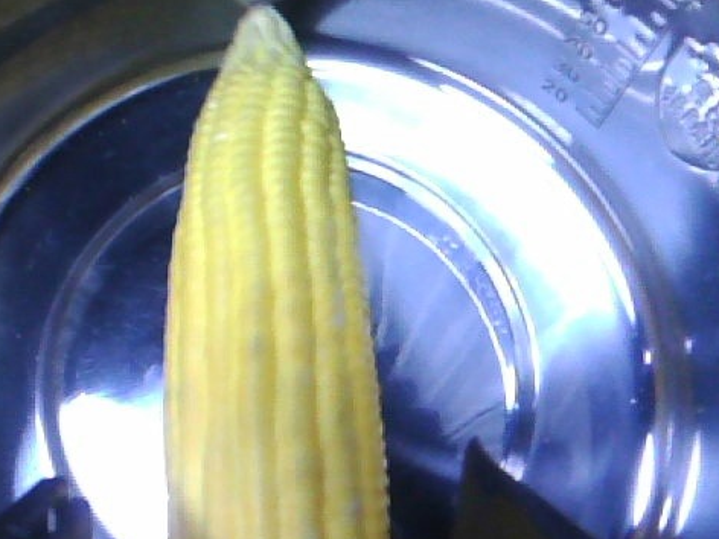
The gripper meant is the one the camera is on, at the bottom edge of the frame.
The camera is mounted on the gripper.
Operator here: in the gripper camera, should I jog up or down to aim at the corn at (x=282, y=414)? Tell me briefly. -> Up, as the camera sees it.
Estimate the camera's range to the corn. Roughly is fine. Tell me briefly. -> Maybe 4 inches.
